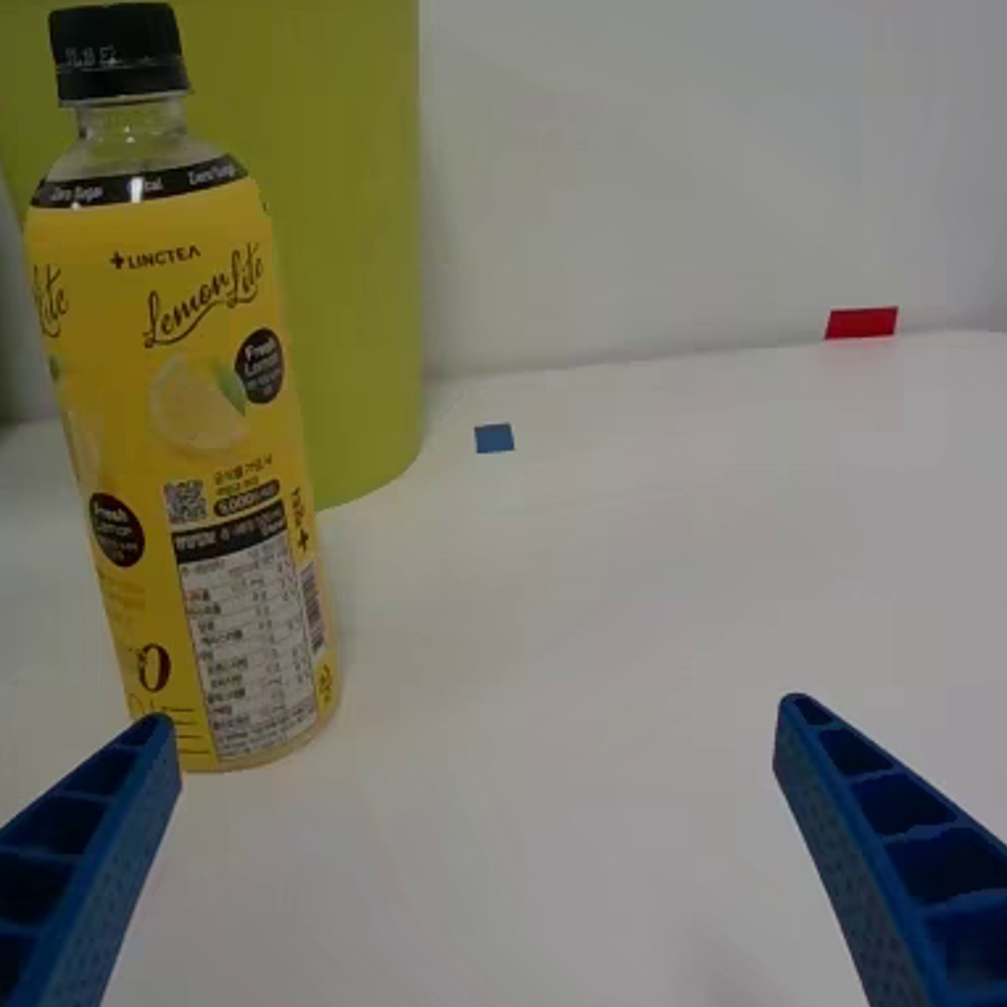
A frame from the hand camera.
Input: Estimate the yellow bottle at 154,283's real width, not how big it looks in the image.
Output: 2 inches.
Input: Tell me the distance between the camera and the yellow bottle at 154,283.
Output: 10 inches.
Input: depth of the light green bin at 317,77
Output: 16 inches.
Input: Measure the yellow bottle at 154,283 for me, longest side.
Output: 8 inches.
